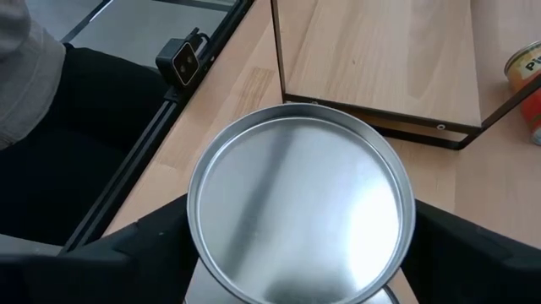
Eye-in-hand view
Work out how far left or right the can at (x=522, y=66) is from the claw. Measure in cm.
Looks like 26.8cm right.

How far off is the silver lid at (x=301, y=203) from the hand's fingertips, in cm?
approx 2.2cm

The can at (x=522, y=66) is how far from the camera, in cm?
The depth is 30.0cm.

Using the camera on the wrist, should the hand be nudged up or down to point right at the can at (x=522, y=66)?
Go up to aim at the can at (x=522, y=66).

